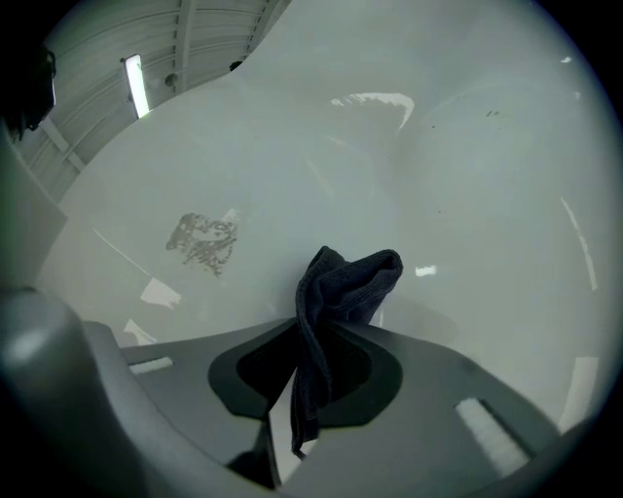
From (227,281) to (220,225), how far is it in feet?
0.174

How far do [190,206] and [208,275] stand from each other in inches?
2.85

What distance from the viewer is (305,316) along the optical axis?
0.303 ft

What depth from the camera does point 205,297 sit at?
0.335 ft

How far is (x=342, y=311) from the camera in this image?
0.097 meters

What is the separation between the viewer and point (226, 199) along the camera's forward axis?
0.442ft

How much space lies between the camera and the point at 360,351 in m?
0.060

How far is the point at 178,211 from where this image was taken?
11.3cm

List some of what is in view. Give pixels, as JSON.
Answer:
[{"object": "cloth", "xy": [344, 283]}]

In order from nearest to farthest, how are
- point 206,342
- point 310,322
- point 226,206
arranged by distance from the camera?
1. point 206,342
2. point 310,322
3. point 226,206

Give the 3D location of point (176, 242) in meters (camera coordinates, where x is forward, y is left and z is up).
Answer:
(0.105, 0.118, 0.003)

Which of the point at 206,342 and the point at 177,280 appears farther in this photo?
the point at 177,280

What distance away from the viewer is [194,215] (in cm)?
11.8

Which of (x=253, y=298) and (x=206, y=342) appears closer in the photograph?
(x=206, y=342)

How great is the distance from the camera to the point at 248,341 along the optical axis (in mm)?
65

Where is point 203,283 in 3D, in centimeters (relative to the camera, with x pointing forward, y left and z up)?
(10.5, 8.7, -3.1)

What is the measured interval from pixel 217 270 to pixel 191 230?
4.7 cm
